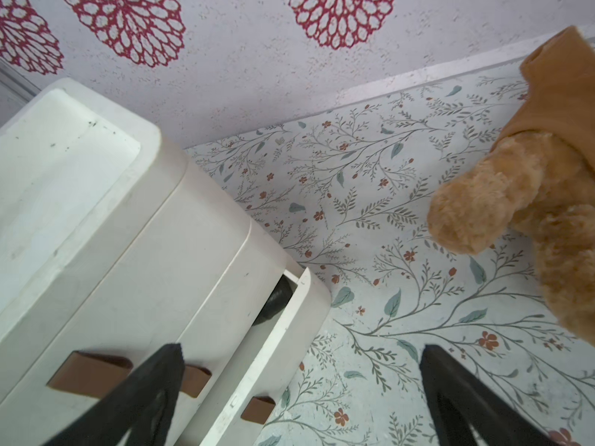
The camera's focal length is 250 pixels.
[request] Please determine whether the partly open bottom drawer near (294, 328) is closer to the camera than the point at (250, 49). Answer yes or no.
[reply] yes
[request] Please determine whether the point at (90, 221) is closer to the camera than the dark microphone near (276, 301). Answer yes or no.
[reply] yes
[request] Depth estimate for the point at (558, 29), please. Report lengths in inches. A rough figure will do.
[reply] around 15 in
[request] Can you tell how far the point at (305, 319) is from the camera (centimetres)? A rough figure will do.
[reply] around 27 cm
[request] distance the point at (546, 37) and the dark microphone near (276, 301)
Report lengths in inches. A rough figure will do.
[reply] around 22 in
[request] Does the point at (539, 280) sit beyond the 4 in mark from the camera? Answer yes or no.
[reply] yes
